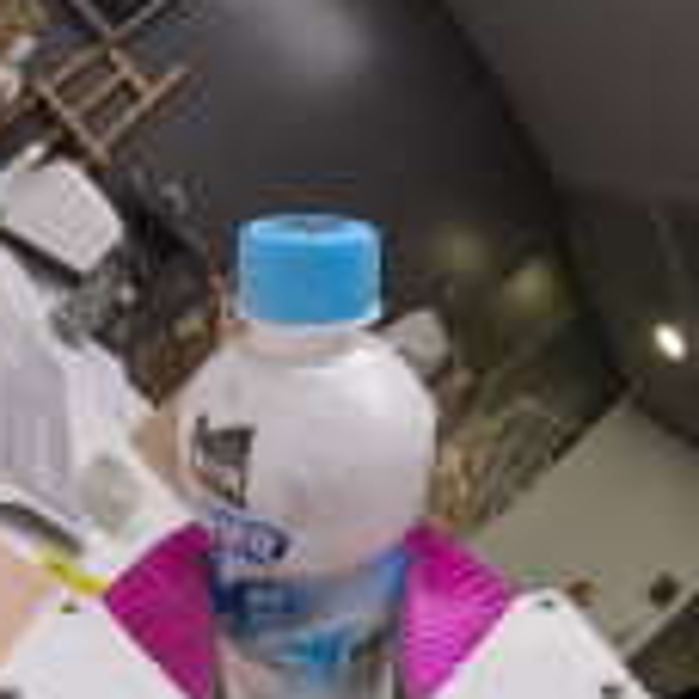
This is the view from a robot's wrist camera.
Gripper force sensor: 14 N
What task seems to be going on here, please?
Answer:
The gripper seems to be grasping or holding a drink bottle.
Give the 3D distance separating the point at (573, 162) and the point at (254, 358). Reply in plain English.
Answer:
From the point at (573, 162) to the point at (254, 358) it is 3.03 m.
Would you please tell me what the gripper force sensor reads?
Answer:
14 N
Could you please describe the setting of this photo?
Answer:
It is an indoor room with a dark wall and a cluttered white table.
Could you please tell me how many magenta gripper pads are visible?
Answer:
Two pads
